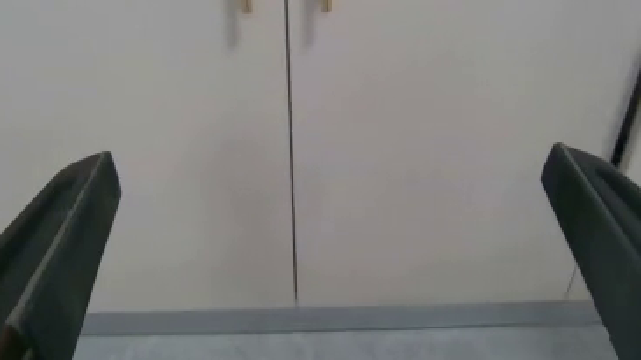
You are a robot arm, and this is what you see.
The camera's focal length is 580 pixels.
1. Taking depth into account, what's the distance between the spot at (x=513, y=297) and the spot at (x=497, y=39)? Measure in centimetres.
Approximately 43.2 cm.
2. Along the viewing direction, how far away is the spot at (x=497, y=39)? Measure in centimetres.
The depth is 65.9 cm.
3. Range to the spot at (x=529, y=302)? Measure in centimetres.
Somewhere near 92.4 cm.
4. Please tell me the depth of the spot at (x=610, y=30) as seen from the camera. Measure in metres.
Roughly 0.665 m.
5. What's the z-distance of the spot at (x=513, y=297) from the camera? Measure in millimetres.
Somewhere near 902 mm.
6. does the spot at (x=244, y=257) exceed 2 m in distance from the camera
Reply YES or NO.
NO
